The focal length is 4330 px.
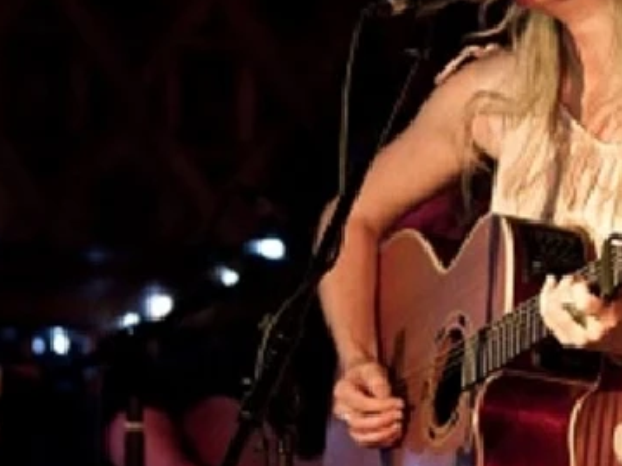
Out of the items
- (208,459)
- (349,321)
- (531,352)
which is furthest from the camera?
(208,459)

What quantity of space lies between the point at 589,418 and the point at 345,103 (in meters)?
0.65

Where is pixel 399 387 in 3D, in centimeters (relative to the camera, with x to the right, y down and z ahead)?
(11, 20, 554)

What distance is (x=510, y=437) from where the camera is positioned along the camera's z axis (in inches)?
179

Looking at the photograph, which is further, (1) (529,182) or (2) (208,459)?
(2) (208,459)

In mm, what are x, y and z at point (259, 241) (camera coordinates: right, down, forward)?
(-105, 17, 8744)

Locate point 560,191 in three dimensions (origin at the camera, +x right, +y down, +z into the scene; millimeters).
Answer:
(268, -45, 4645)

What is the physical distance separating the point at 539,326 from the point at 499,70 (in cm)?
74

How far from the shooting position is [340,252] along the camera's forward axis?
18.5ft

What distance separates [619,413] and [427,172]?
3.16ft

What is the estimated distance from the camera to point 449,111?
5.28 metres

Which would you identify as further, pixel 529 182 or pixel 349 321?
pixel 349 321

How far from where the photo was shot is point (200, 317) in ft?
29.3

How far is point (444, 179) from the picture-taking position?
540 centimetres

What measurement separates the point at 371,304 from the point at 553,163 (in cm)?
110

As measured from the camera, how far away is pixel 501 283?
184 inches

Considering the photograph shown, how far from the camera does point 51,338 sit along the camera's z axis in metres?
9.13

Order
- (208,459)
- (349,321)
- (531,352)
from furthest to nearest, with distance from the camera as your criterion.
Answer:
(208,459)
(349,321)
(531,352)

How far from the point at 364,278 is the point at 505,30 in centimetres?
73

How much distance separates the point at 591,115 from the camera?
185 inches

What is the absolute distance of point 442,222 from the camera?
23.8 ft

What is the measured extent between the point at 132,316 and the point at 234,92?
649 millimetres

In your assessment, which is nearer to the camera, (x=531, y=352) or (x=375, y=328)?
(x=531, y=352)
